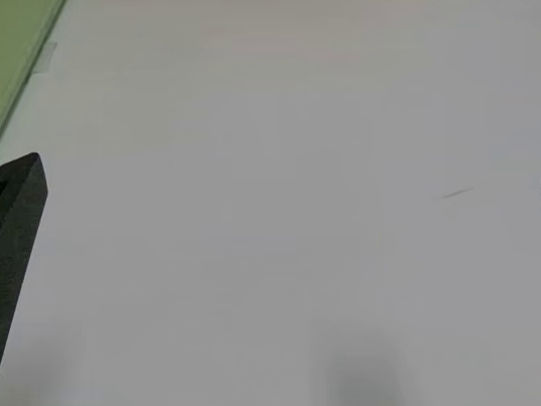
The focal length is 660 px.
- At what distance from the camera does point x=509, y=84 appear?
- ~33.8cm.
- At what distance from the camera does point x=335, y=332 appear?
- ~22.2cm.
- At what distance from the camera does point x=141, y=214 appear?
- ~26.0cm.
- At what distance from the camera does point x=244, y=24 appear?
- ~37.7cm.
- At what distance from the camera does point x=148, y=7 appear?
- ~39.1cm.
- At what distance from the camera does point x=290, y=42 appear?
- ~36.4cm.
